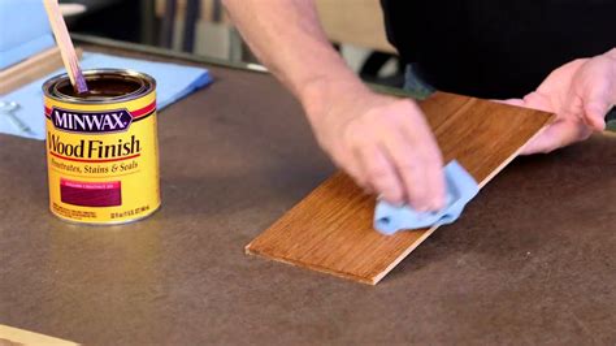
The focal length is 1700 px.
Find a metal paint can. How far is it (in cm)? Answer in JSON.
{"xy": [103, 147], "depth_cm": 158.4}
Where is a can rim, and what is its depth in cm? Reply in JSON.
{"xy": [100, 100], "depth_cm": 156.4}
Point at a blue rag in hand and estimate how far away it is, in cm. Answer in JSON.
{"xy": [429, 219], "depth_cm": 158.4}
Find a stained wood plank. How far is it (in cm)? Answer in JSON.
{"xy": [350, 210], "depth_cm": 163.5}
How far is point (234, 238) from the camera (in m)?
1.62
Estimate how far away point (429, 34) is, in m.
2.14
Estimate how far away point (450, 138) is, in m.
1.75
